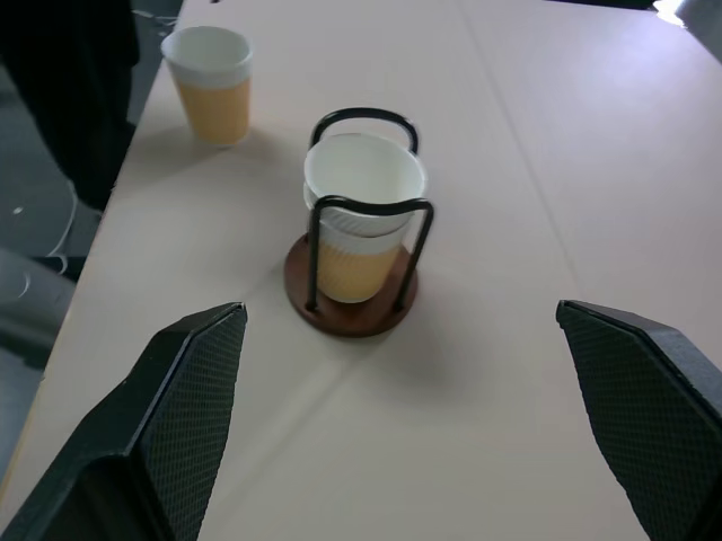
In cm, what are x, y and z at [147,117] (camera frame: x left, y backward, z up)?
(21.0, -43.9, 15.3)

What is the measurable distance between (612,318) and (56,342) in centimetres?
34.0

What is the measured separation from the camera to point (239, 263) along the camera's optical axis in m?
0.35

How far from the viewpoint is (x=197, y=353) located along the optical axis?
0.07m

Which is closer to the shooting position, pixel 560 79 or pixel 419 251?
pixel 419 251

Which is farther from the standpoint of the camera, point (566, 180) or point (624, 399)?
point (566, 180)

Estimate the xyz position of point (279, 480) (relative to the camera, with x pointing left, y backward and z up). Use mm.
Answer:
(48, -269, -128)

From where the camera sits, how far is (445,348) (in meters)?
0.33

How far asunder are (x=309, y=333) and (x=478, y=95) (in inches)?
14.87

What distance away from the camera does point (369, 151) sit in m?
0.29

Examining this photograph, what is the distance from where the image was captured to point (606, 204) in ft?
1.47

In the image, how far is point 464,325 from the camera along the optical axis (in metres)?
0.34

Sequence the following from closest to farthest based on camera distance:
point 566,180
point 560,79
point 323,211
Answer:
point 323,211 → point 566,180 → point 560,79

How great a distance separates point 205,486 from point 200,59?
424mm

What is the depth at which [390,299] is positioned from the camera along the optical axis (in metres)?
0.34

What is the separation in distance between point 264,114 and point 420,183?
257mm

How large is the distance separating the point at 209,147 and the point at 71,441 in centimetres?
40.7

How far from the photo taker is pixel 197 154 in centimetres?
41.8

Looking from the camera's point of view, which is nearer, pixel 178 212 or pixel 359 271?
pixel 359 271

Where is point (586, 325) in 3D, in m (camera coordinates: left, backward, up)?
(-0.048, -0.092, -0.011)

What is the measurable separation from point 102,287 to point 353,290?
191mm

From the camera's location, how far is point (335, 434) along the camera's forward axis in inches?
11.34

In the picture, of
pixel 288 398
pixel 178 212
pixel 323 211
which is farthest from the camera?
pixel 178 212
